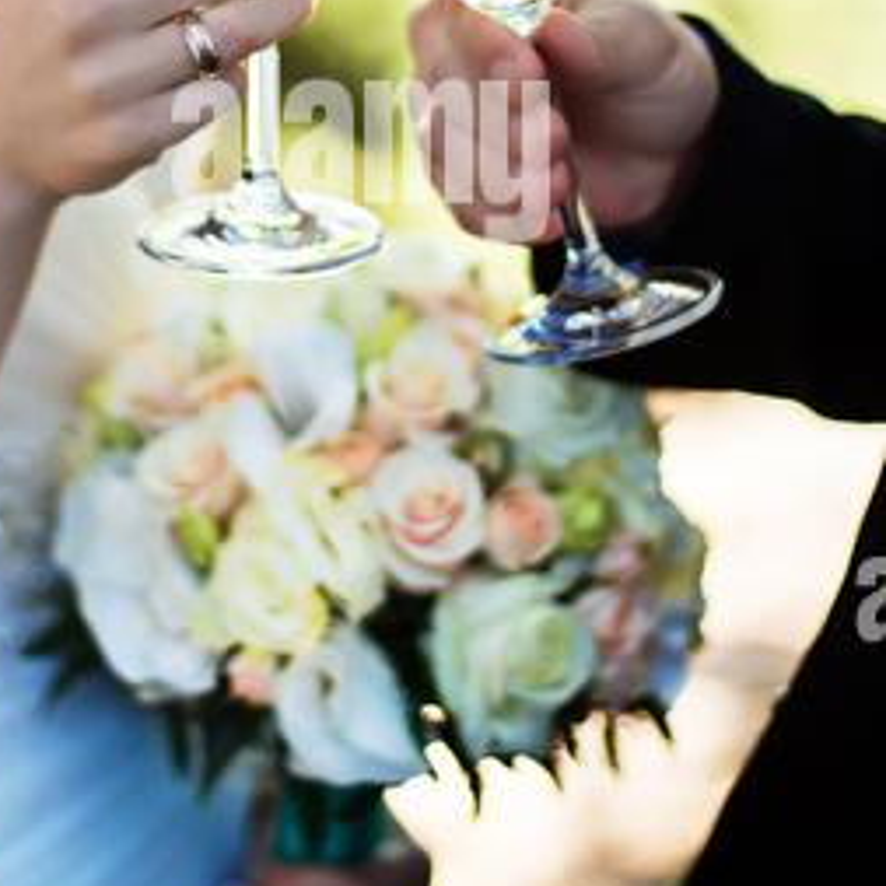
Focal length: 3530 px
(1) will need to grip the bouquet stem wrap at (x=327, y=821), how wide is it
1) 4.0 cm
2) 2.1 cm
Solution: 1
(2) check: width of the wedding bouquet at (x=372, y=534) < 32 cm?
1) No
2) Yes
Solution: 2
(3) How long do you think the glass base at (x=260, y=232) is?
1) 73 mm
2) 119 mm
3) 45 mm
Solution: 1
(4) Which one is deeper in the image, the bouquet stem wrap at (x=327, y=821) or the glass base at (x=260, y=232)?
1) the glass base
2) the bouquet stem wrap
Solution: 2
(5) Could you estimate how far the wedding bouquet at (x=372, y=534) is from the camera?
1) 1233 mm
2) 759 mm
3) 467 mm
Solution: 1
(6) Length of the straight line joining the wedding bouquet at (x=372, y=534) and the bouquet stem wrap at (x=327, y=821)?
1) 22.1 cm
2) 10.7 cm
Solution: 2
